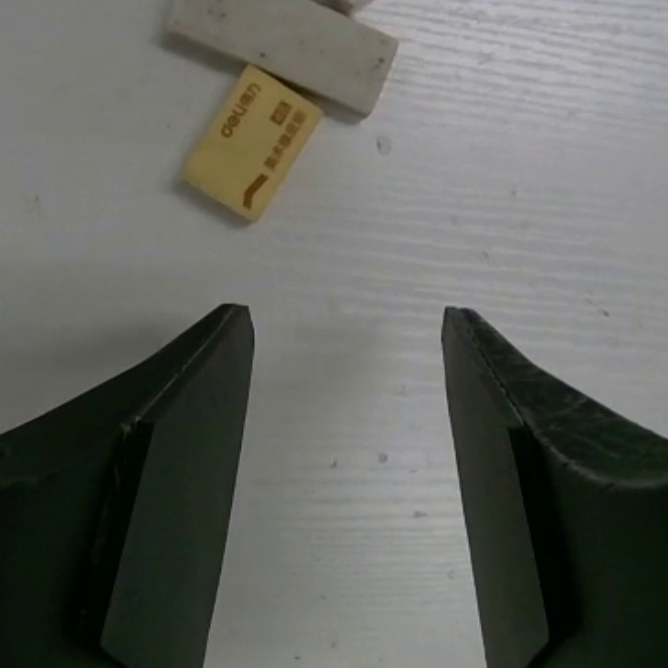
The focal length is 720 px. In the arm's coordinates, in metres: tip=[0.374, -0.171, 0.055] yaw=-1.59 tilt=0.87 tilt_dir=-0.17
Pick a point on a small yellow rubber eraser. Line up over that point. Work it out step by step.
Small yellow rubber eraser: at (247, 150)
Going straight down, the gripper lands at: (325, 299)
Offset right in the image ~ -0.019 m
Offset up in the image ~ 0.038 m
Image right, in the arm's axes = (cos(yaw), sin(yaw)) = (cos(-1.59), sin(-1.59)) = (-0.019, -1.000)
Image up, in the arm's axes = (-sin(yaw), cos(yaw)) = (1.000, -0.019)
Move = offset right * image right + offset up * image up = -0.019 * (-0.019, -1.000) + 0.038 * (1.000, -0.019) = (0.038, 0.018) m
Goal = tip + move = (0.374, -0.171) + (0.038, 0.018) = (0.412, -0.153) m
Length of the move = sqrt(0.038**2 + 0.018**2) = 0.042 m
Already lined up (within 0.02 m)? 0.042 >= 0.02, so no
